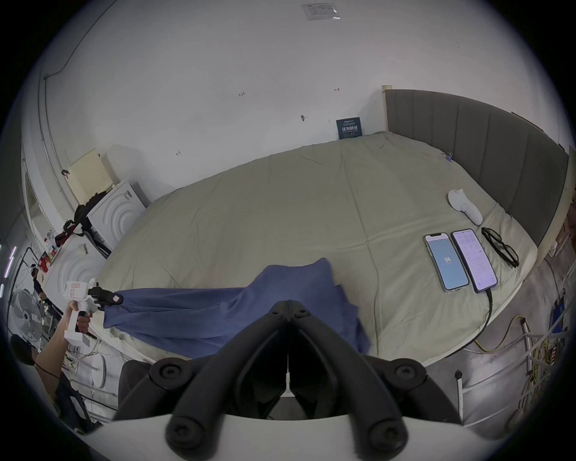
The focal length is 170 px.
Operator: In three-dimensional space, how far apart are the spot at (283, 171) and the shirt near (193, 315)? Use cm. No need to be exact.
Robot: Around 67 cm.
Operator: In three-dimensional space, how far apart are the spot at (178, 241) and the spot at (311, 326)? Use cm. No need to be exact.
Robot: Around 65 cm.
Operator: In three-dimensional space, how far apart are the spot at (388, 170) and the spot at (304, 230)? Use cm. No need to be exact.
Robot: Around 40 cm.
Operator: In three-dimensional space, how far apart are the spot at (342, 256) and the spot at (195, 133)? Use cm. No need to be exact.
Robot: Around 129 cm.
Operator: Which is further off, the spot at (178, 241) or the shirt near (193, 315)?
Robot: The spot at (178, 241) is more distant.
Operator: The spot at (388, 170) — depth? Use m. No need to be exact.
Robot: I'd say 0.53 m.
